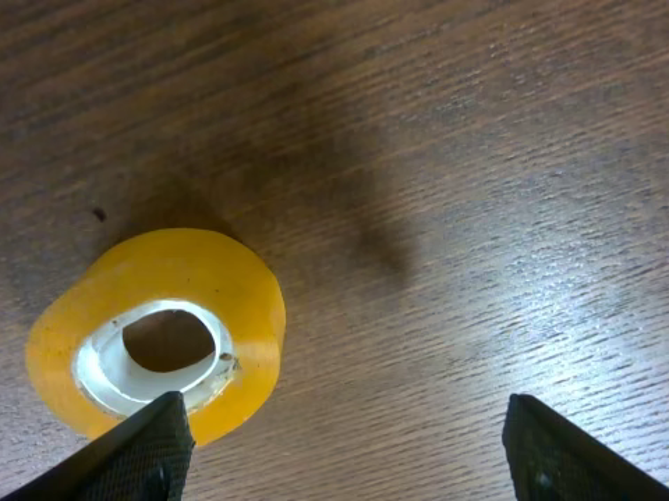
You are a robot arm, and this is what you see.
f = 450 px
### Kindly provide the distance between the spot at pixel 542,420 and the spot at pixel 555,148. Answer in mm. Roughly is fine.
63mm

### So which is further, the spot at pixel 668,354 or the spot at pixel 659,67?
The spot at pixel 668,354

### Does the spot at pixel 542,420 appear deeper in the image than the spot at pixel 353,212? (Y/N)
N

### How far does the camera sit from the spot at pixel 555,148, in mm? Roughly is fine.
106mm

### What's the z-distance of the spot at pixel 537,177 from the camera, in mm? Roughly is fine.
108mm

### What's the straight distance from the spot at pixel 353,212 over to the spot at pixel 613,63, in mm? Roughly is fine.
68mm

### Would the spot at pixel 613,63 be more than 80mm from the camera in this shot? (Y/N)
Y

